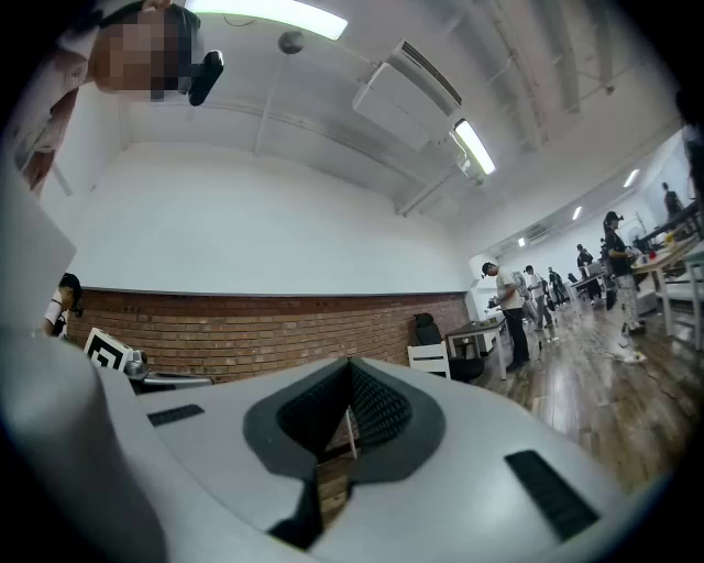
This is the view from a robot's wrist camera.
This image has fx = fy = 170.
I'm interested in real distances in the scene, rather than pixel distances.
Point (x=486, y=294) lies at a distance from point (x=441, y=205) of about 2.5 meters.
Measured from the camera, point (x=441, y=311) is 2.4 meters away.
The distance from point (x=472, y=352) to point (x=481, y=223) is 2.6 meters.
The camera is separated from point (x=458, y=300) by 2.9 meters.
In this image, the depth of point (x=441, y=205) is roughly 2.9 meters.
